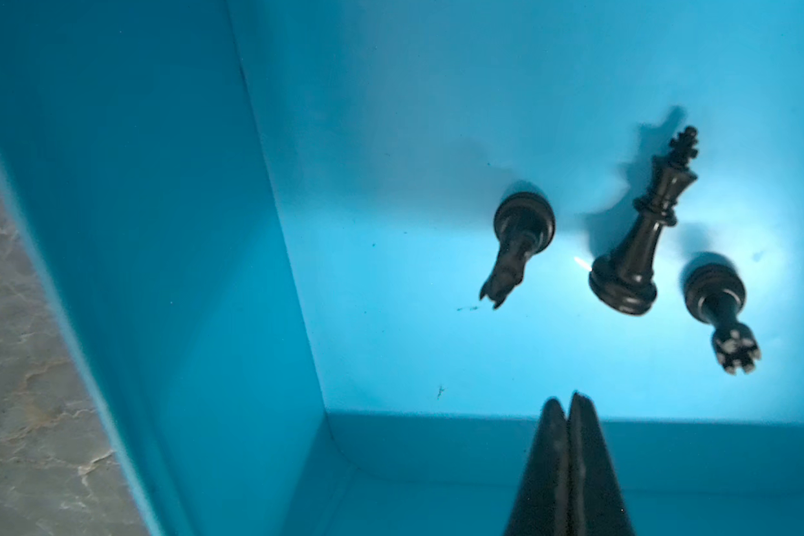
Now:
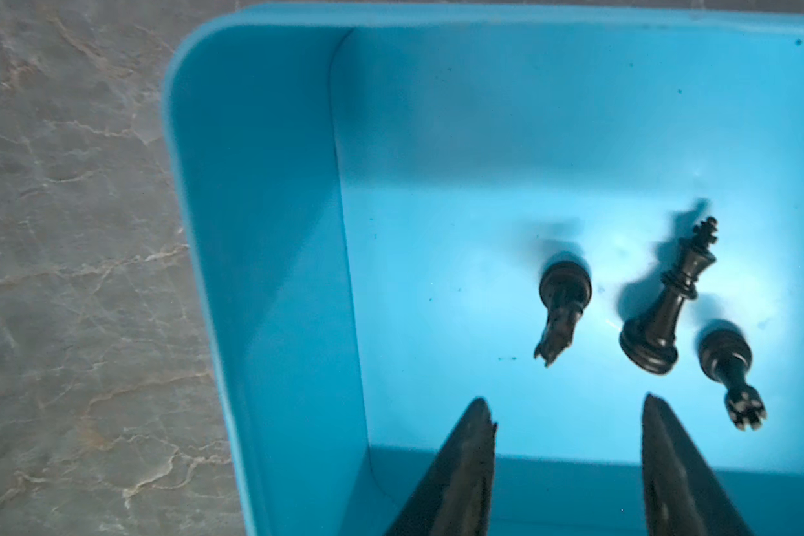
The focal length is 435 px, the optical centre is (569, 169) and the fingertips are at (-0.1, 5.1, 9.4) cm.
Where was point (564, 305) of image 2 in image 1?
[515, 237]
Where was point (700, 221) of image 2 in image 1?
[677, 133]
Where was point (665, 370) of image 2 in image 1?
[643, 310]
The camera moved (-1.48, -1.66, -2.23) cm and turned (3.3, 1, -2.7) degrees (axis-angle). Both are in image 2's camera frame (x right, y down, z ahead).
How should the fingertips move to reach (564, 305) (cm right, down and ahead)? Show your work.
Same point in image 1: (515, 237)
Lens distortion: small
With the camera's turn undone = (515, 237) rotated by (-3.3, -1, 2.7) degrees = (503, 260)
Parallax in x = 503 - 564 = -61 px
Pixels from centre = 503 - 569 = -66 px
Depth = (focal length × move right - pixels from centre × move ahead) / parallax = (435 × (-1.48) - (-66) × (-2.23)) / (-61) = (-643.8 - 147.18) / (-61) = -790.98 / (-61) = 13.0 cm
Right of the camera ≈ -0.2 cm
Down from the camera ≈ 3.8 cm
From the fingertips = (right, down, depth) - fingertips = (-0.2, 3.8, 13.0) - (-0.1, 5.1, 9.4) = (-0.1, -1.3, 3.6) cm
If I closed now, would that point be between the fingertips? no
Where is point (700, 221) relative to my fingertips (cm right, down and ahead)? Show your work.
Same point in image 1: (677, 133)
Lens distortion: small, but non-square pixels can throw off triangulation
Depth ≈ 13.7 cm
Right of the camera = (x - centre x) × depth / focal length = (700 - 569) × 13.7 / 435 = 4.1 cm
Down from the camera = (y - centre y) × depth / focal length = (221 - 169) × 13.7 / 435 = 1.6 cm
From the fingertips = (right, down, depth) - fingertips = (4.1, 1.6, 13.7) - (-0.1, 5.1, 9.4) = (4.2, -3.5, 4.3) cm
If I closed now, would that point be between the fingertips? no
